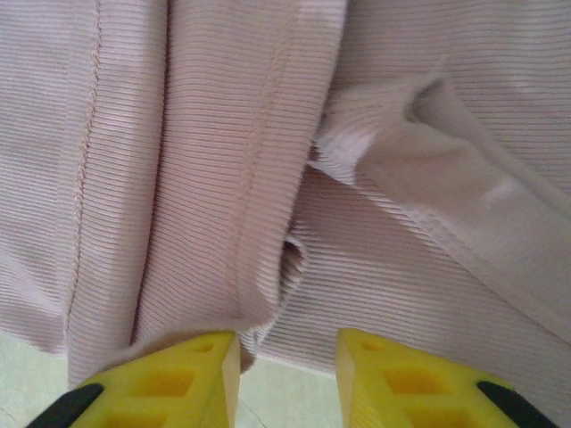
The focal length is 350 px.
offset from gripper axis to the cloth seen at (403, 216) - 3.4 cm to the right and 2.7 cm up
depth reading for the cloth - 10.3 cm
